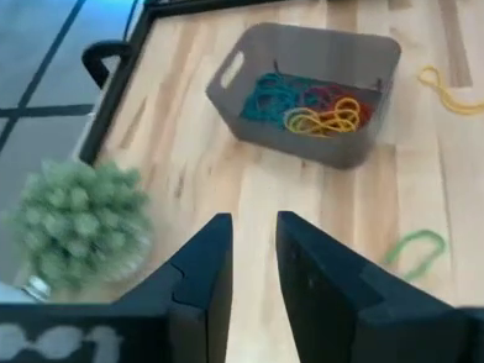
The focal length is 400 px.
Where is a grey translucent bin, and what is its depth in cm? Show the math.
Pixel: (348, 59)
Endpoints: (281, 150), (317, 28)
Size in the image = sqrt((317 - 281)**2 + (150 - 28)**2) = 127 px
Real size ~ 15.5 cm
Distance = focal length * real size / size in the image = 400 * 15.5 / 127 = 48.8 cm
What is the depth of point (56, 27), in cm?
249.7
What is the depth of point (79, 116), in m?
1.938
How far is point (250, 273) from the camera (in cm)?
41.9
